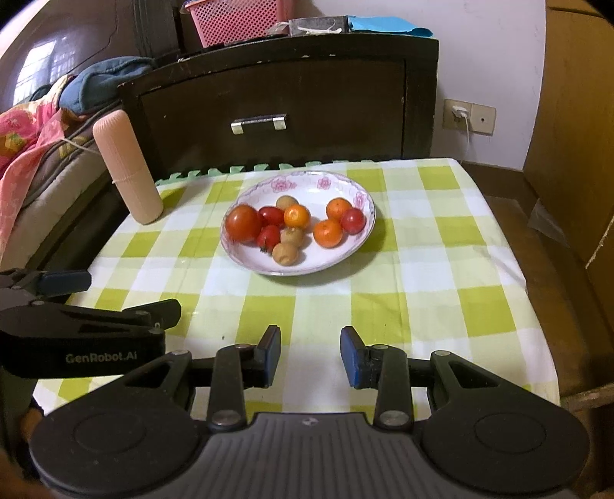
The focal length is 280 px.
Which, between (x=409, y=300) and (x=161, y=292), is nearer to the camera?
(x=409, y=300)

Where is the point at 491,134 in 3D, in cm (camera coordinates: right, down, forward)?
(56.7, -41.1, 68.5)

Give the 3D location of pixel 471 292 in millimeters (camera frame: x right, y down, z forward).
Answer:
(169, 27, 263)

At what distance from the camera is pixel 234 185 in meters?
0.449

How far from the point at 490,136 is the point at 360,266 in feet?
2.470

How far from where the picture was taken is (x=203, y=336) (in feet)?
0.907

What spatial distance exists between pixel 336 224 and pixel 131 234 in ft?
1.092

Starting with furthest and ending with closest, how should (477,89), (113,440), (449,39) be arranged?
(477,89)
(449,39)
(113,440)

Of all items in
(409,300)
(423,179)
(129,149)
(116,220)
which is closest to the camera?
(409,300)

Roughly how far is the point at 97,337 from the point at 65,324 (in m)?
0.020

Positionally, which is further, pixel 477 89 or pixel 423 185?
pixel 477 89

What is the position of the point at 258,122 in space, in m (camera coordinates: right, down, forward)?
(-0.078, -0.226, 0.403)

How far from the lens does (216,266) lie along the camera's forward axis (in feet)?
1.111

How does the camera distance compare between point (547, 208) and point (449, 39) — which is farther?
point (547, 208)

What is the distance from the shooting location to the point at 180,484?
35mm

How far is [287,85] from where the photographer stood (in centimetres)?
36.9

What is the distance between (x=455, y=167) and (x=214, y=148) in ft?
1.349

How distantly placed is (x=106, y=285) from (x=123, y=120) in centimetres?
23.3

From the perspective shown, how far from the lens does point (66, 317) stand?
9.7cm

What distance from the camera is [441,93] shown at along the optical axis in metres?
0.642

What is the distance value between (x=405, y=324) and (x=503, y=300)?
0.114 m

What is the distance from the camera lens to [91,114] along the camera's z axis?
0.374m

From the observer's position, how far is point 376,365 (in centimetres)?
9.7
